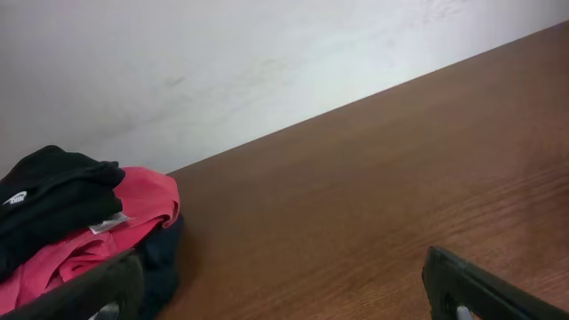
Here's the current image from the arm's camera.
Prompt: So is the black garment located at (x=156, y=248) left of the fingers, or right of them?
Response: left

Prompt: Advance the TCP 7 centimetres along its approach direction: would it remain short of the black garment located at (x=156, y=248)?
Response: yes

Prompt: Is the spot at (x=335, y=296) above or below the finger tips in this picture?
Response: below

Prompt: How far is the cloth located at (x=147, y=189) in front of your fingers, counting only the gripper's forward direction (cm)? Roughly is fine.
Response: 23 centimetres

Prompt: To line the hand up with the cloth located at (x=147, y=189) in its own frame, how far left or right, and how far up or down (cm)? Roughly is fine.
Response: left: 17 centimetres; down: 11 centimetres

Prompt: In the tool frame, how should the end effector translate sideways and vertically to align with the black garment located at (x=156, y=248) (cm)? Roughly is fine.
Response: left: 14 centimetres; down: 15 centimetres

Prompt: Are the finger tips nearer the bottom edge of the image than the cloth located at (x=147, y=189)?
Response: yes

